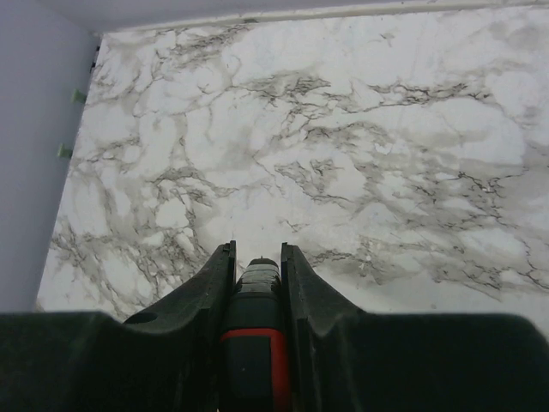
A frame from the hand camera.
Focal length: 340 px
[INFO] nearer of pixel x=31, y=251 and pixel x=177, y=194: Pixel x=177, y=194
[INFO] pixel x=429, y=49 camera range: 296 millimetres
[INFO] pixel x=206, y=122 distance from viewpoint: 418 millimetres
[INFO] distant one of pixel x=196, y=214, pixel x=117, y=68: Pixel x=117, y=68
